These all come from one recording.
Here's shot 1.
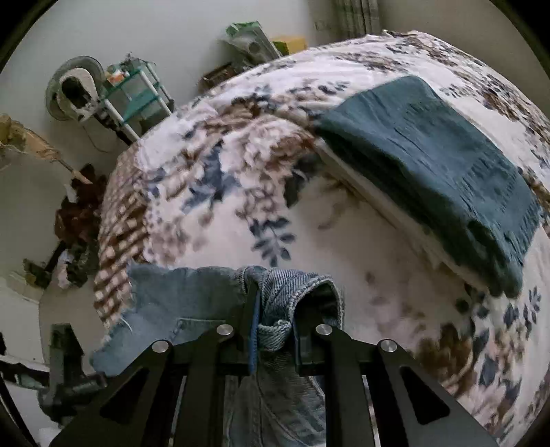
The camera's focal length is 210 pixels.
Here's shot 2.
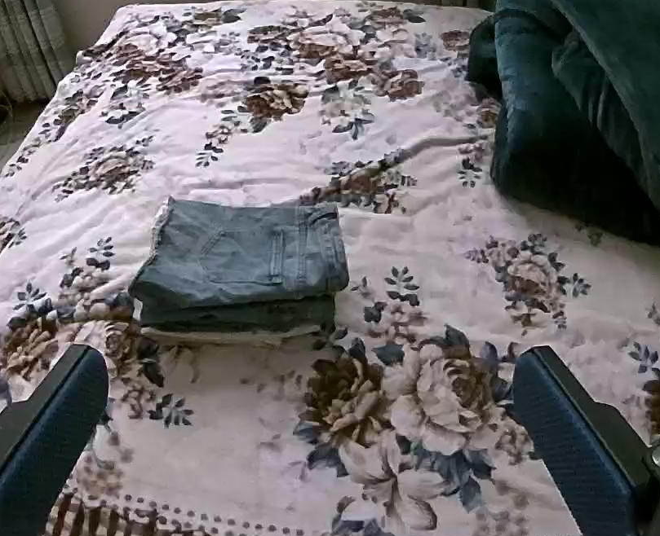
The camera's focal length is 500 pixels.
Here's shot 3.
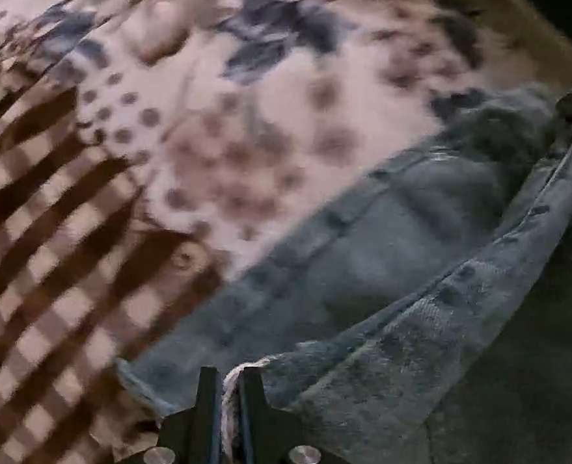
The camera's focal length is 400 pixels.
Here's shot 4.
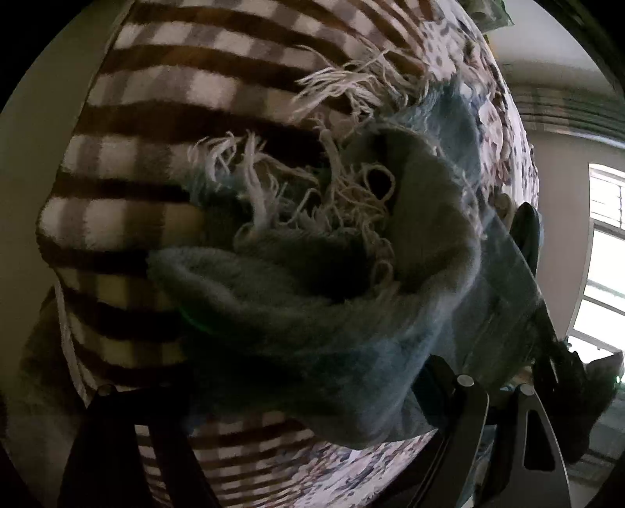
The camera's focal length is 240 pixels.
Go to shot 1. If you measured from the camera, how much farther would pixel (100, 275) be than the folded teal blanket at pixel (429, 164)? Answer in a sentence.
Pixel (100, 275) is more remote from the camera than the folded teal blanket at pixel (429, 164) by 0.139m.

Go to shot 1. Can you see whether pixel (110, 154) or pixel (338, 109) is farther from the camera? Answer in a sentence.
Checking pixel (110, 154) against pixel (338, 109), the farther from the camera turns out to be pixel (110, 154).

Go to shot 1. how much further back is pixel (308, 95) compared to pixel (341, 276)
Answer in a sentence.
The range offset of pixel (308, 95) beyond pixel (341, 276) is 0.156m.

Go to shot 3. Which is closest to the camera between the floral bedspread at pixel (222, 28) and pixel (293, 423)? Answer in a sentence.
Between pixel (293, 423) and the floral bedspread at pixel (222, 28), the nearer to the camera turns out to be pixel (293, 423).

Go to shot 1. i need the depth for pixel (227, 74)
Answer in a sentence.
Pixel (227, 74) sits 1.075m from the camera.

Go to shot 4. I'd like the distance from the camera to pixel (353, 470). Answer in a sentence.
Relative to the camera, pixel (353, 470) sits at a depth of 0.250m.

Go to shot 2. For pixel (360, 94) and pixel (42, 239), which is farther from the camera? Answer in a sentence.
Measured from the camera, the farther of pixel (360, 94) and pixel (42, 239) is pixel (360, 94).

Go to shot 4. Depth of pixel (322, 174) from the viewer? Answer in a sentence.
Looking through the camera, pixel (322, 174) is about 0.100m away.

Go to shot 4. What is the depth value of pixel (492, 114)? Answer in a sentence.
In camera coordinates, pixel (492, 114) has a depth of 0.223m.

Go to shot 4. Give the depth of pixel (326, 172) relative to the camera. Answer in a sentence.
Relative to the camera, pixel (326, 172) sits at a depth of 0.101m.

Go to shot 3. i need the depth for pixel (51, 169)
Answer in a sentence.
The distance between the lens and pixel (51, 169) is 0.233m.

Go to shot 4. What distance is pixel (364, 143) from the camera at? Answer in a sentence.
In camera coordinates, pixel (364, 143) has a depth of 0.104m.

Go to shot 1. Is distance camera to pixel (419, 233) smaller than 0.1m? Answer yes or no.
No

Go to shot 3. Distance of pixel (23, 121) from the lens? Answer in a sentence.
The camera's distance to pixel (23, 121) comes out to 0.241m.

